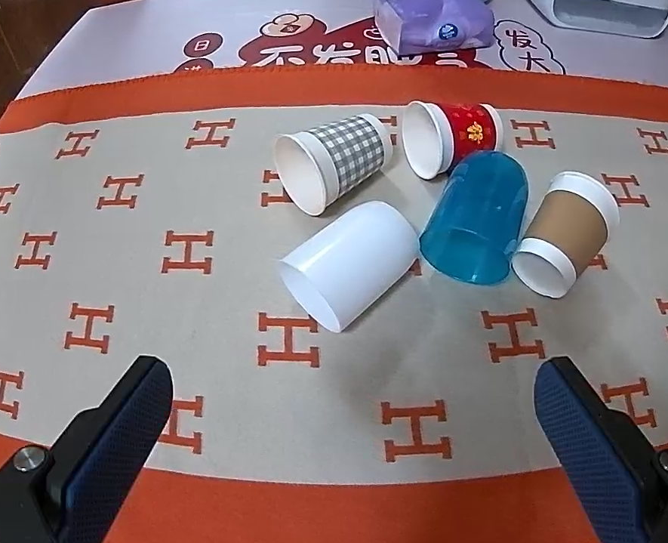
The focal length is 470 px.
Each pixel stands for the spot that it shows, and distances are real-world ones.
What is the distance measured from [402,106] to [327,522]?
405 millimetres

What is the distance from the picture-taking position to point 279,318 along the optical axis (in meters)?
0.355

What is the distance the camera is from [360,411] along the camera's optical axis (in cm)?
31.5

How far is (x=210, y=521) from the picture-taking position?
27.6cm

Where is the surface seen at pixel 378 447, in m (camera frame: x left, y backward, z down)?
(-0.030, -0.301, 0.120)

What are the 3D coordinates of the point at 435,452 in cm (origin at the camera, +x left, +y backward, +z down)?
(-6.8, -29.7, 12.5)

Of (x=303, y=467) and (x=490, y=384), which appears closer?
(x=303, y=467)

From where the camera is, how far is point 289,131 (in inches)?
18.13

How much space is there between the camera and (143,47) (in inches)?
22.65

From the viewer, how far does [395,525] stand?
0.893 ft

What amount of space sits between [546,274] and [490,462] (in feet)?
0.485

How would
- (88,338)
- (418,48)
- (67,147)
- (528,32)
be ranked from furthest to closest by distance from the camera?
(528,32) → (418,48) → (67,147) → (88,338)

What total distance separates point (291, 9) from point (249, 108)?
0.794 feet

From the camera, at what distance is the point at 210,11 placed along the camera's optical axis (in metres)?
0.617

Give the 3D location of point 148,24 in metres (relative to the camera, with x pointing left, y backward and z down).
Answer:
(0.297, -0.614, -0.381)

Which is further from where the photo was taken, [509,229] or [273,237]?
[273,237]

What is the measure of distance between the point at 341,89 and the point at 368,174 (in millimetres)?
155

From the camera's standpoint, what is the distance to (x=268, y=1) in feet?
2.047

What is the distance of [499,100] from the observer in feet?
1.571

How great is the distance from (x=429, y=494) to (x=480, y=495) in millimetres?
36

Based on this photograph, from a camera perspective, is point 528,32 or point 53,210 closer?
point 53,210

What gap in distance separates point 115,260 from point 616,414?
399 millimetres

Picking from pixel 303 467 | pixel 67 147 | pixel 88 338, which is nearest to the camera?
pixel 303 467
